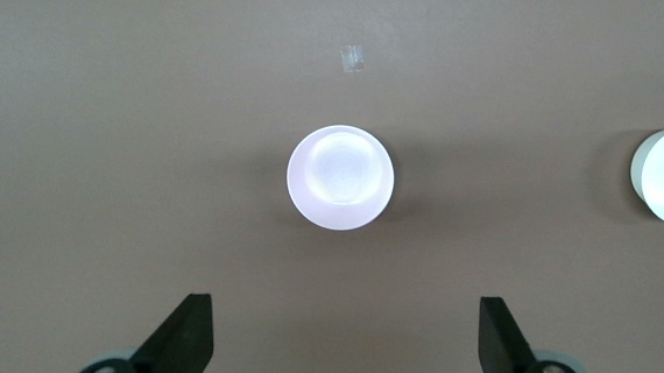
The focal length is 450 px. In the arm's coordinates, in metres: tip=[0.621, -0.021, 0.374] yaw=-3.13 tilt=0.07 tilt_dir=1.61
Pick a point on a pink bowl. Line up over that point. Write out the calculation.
Pink bowl: pixel (340, 177)
Where the gripper would land: (366, 139)
Gap right in the picture ≈ -0.034 m
Gap up in the picture ≈ -0.048 m
Picture right, in the arm's axes = (cos(yaw), sin(yaw)) = (cos(-3.13), sin(-3.13)) = (-1.000, -0.012)
Picture up, in the arm's axes = (-sin(yaw), cos(yaw)) = (0.012, -1.000)
Move = gap right * picture right + gap up * picture up = -0.034 * (-1.000, -0.012) + (-0.048) * (0.012, -1.000) = (0.033, 0.048) m
Target = tip + move = (0.621, -0.021) + (0.033, 0.048) = (0.654, 0.027) m
Distance to move = sqrt(0.033^2 + 0.048^2) = 0.058 m
Lined up already (within 0.02 m)? 0.058 >= 0.02, so no
